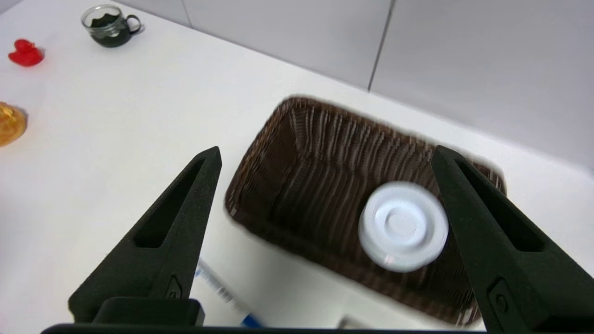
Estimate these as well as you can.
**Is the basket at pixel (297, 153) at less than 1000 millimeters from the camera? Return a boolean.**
true

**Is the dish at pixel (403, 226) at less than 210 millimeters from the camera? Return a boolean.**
false

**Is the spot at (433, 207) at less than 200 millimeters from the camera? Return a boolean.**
false

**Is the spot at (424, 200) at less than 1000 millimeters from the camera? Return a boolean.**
true

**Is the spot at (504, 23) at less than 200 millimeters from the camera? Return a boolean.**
false

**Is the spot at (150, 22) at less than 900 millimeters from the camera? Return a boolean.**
true

